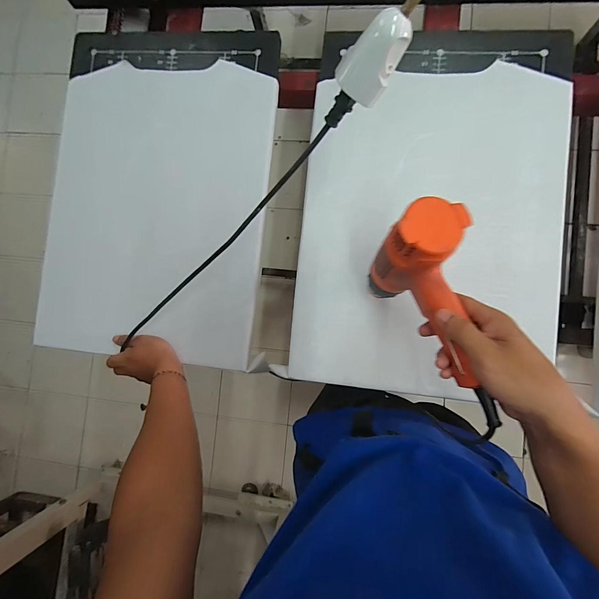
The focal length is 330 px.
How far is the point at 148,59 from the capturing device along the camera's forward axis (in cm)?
61.4

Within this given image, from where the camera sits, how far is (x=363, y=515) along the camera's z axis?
0.28m

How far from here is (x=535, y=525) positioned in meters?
0.31

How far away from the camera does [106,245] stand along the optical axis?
586 millimetres

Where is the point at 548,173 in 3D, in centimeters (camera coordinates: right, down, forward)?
(38.0, -19.2, 50.4)

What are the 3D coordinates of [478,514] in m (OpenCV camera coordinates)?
(0.154, 0.185, 0.285)

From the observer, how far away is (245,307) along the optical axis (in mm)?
568

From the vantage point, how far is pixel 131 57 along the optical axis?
61.9 cm

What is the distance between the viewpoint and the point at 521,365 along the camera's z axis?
10.60 inches

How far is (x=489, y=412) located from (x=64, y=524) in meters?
1.57

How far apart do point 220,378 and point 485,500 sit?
1.32 m

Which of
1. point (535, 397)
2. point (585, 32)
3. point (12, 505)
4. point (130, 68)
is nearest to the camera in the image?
point (535, 397)

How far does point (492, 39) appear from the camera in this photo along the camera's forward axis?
0.55m

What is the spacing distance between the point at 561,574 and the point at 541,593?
0.05 m

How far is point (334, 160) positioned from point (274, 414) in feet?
3.86

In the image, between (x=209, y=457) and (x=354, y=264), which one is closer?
(x=354, y=264)

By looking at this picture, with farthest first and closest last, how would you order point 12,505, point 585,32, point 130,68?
point 12,505, point 585,32, point 130,68

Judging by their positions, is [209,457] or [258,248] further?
[209,457]

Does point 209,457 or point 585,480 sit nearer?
point 585,480

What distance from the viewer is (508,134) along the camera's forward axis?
512mm

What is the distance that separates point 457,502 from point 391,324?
0.934 ft

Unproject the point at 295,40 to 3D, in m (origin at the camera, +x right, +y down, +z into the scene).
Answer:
(-0.018, -1.240, 1.583)

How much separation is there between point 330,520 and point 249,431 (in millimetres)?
1280
